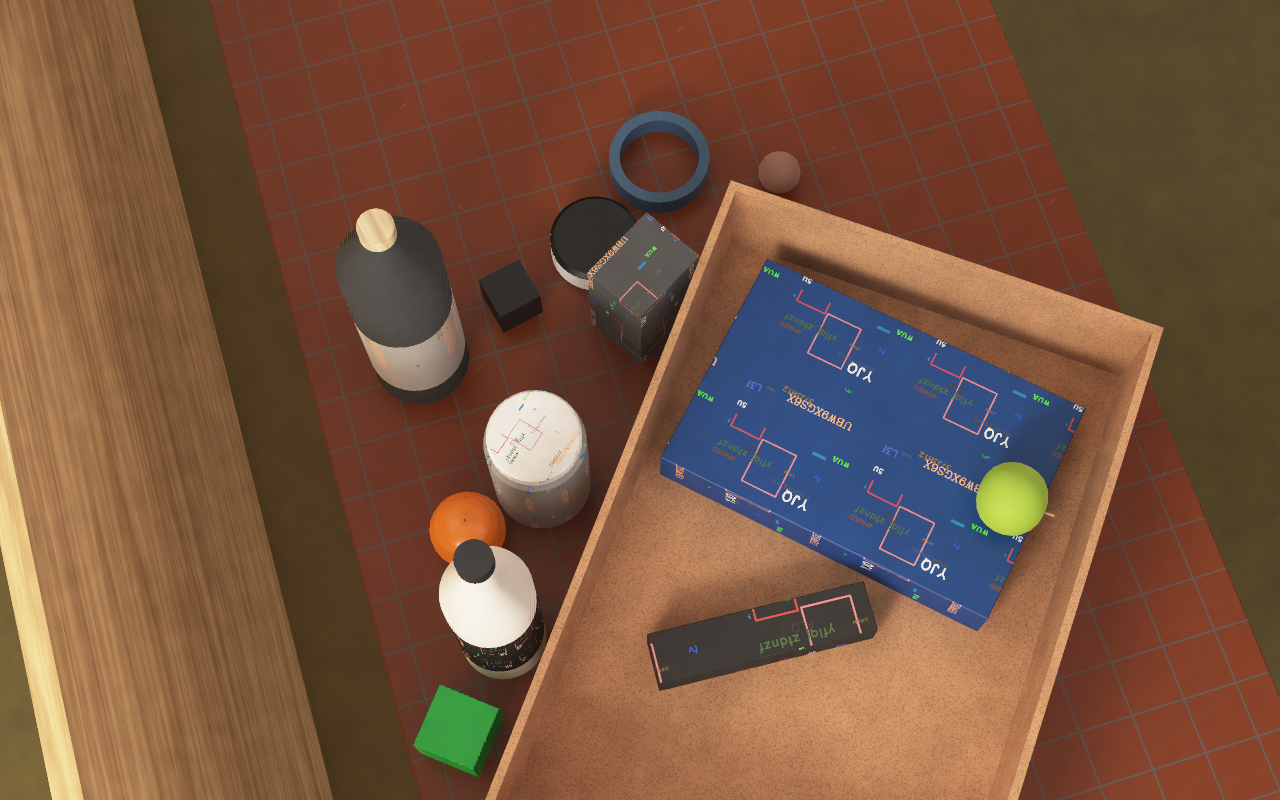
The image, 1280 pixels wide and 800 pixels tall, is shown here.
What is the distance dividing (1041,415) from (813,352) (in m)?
0.21

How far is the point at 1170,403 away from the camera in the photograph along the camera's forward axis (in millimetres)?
2624

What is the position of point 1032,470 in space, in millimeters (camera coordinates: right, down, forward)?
(335, 60, 1582)

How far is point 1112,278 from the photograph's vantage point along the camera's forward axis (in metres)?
2.68

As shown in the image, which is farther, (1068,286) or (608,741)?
(1068,286)

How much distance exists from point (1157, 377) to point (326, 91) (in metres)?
1.35

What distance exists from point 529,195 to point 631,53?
0.18 meters

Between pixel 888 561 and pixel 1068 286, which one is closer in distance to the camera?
pixel 888 561

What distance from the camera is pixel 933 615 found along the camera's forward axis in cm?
165.2

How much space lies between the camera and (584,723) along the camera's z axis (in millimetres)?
1624

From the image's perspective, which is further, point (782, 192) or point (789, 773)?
point (782, 192)

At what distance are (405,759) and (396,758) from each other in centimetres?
1.2

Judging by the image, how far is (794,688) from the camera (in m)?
1.63

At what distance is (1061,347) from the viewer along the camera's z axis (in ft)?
5.61

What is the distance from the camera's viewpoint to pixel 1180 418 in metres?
2.62

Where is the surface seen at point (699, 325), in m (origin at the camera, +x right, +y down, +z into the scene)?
(0.056, -0.070, 1.739)

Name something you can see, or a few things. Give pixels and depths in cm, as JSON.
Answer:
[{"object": "box", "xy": [865, 441], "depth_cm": 164.5}, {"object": "jar", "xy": [538, 458], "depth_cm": 154.6}]

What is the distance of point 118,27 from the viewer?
8.449 ft
